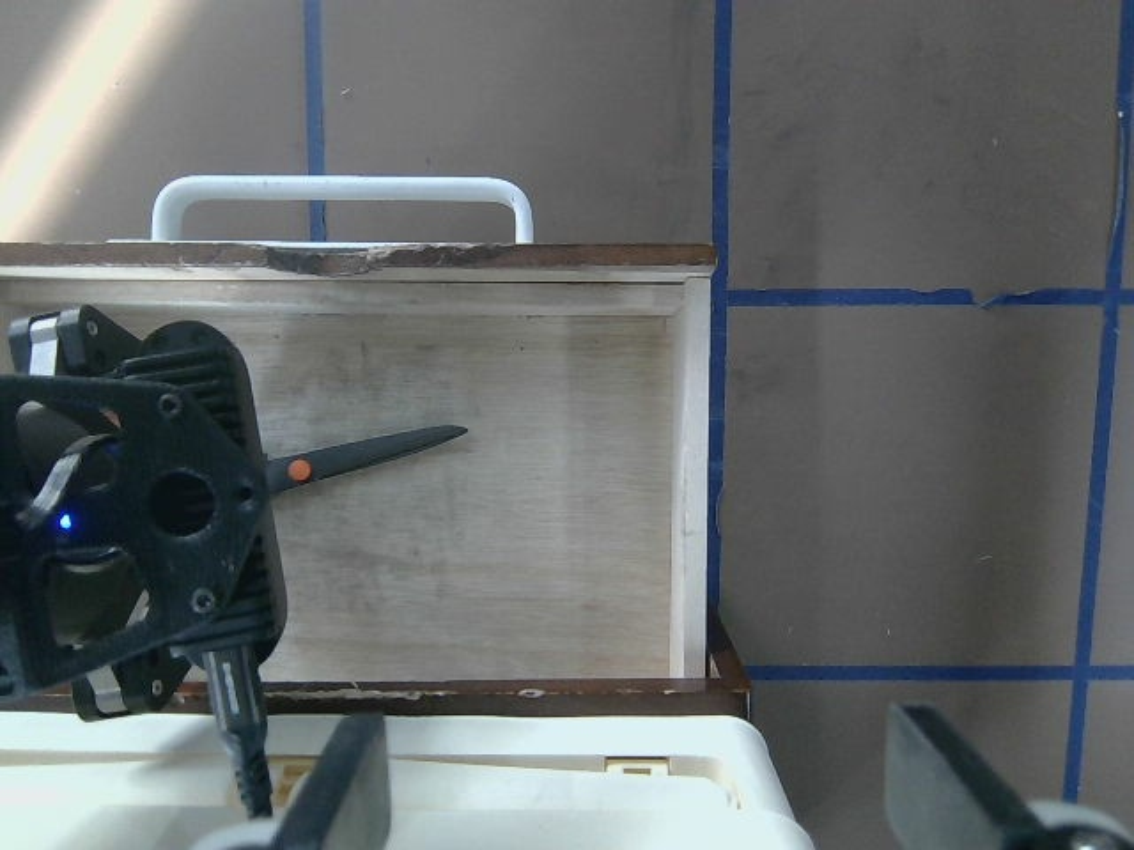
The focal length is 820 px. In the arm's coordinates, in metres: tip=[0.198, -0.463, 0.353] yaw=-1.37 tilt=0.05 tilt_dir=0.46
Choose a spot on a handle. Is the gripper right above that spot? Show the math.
Handle: pixel (183, 193)
Going straight down, the gripper lands at: (606, 522)
Gap right in the picture ≈ -0.178 m
Gap up in the picture ≈ 0.149 m
Picture right, in the arm's axes = (cos(yaw), sin(yaw)) = (cos(-1.37), sin(-1.37)) = (0.199, -0.980)
Picture up, in the arm's axes = (-sin(yaw), cos(yaw)) = (0.980, 0.199)
Move = gap right · picture right + gap up · picture up = -0.178 · (0.199, -0.980) + 0.149 · (0.980, 0.199) = (0.111, 0.204) m
Target = tip + move = (0.198, -0.463) + (0.111, 0.204) = (0.309, -0.259) m
Distance to move = √(0.111² + 0.204²) = 0.232 m
Lined up (within 0.02 m)? 0.232 ≥ 0.02, so no
